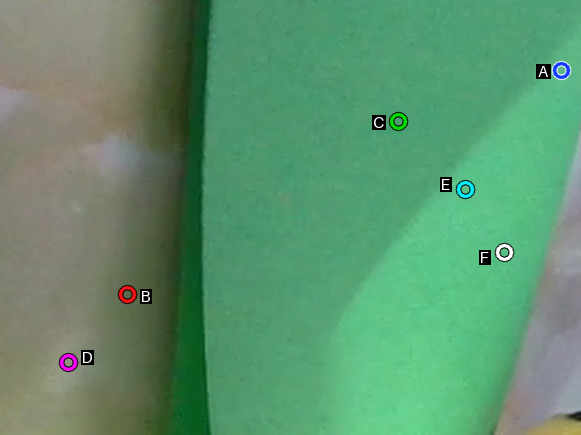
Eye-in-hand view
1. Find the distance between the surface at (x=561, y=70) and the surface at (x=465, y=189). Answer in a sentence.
distance from the surface at (x=561, y=70) to the surface at (x=465, y=189) is roughly 3.6 centimetres
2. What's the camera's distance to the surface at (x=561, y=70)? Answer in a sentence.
Along the camera's viewing axis, the surface at (x=561, y=70) is 16.0 centimetres out.
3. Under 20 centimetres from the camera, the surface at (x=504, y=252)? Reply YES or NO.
YES.
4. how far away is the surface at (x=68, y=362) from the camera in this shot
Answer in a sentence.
Looking through the camera, the surface at (x=68, y=362) is about 8.2 centimetres away.
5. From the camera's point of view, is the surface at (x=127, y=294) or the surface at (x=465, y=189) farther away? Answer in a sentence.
Looking at the surface at (x=465, y=189) and the surface at (x=127, y=294), the one further back is the surface at (x=465, y=189).
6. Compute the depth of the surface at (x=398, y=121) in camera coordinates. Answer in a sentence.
The distance between the lens and the surface at (x=398, y=121) is 12.0 centimetres.
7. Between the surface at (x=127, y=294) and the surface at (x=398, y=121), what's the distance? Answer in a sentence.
Measured in 3D, the distance from the surface at (x=127, y=294) to the surface at (x=398, y=121) is 5.1 centimetres.
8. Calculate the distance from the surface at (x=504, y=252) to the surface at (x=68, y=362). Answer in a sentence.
The real-world distance between the surface at (x=504, y=252) and the surface at (x=68, y=362) is approximately 9.9 centimetres.
